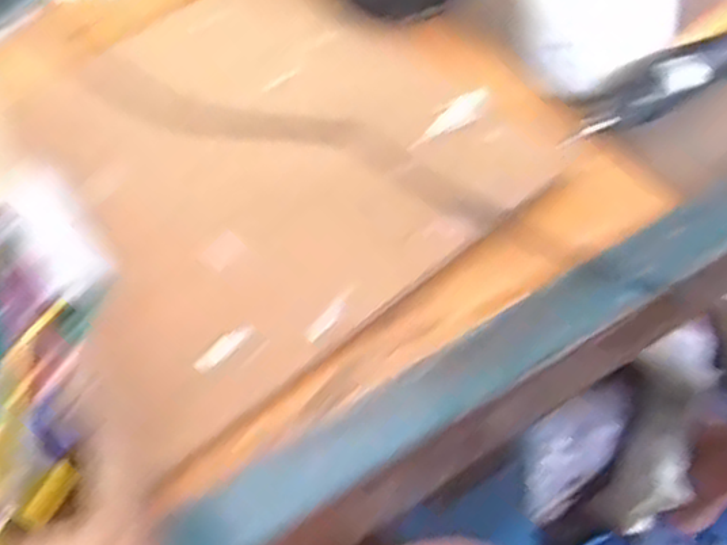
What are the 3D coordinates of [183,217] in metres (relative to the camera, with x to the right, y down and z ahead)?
(-0.105, -0.033, 0.587)

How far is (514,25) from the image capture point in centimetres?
69.7

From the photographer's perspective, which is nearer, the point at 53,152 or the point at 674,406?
the point at 53,152

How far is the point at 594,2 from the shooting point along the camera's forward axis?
2.095 ft

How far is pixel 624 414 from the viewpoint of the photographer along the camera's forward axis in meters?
1.04

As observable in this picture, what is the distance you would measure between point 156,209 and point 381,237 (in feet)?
0.44

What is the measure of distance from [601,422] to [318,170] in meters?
0.58

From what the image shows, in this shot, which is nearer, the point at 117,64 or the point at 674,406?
the point at 117,64

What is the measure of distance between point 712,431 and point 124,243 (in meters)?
0.71

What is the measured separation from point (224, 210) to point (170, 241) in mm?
37

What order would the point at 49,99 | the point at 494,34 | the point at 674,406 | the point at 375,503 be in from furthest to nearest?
the point at 674,406, the point at 494,34, the point at 49,99, the point at 375,503

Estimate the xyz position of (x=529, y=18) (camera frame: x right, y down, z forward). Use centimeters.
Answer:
(11.9, -18.3, 67.0)

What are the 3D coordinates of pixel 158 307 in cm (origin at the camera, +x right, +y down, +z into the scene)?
(-12.0, 2.0, 59.2)

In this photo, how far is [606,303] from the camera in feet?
1.75

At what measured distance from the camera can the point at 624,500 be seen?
3.602 ft

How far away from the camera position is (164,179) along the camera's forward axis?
1.915ft

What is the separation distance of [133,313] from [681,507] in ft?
2.40

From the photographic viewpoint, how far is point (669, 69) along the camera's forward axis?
621 mm

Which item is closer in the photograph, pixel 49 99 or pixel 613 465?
pixel 49 99

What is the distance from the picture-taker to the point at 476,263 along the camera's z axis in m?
0.55

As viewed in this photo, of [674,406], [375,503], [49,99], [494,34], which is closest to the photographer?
[375,503]

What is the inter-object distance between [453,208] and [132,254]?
19.2 centimetres

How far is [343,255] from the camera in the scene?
57.7 centimetres
